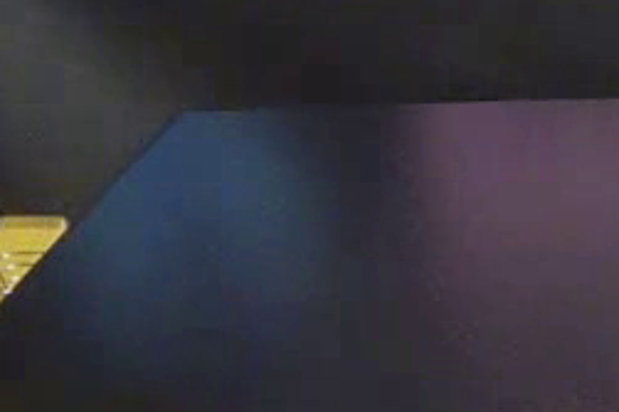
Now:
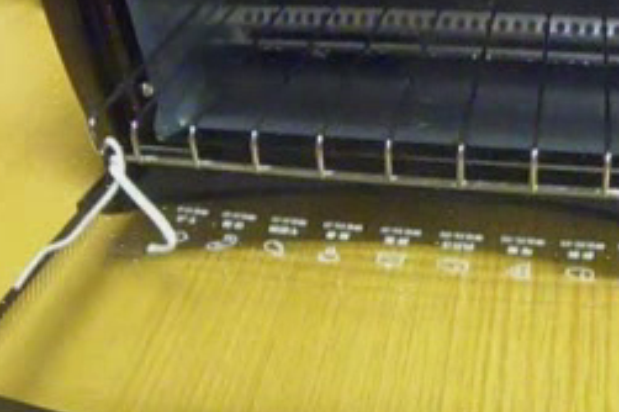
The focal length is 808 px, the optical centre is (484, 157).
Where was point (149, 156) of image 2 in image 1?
out of view
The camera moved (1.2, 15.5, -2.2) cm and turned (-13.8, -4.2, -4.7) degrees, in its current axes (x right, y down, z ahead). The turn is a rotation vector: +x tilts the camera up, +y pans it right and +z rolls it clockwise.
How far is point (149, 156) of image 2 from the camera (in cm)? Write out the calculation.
In image 1: out of view, so can't triangulate
Depth ~ 27.6 cm
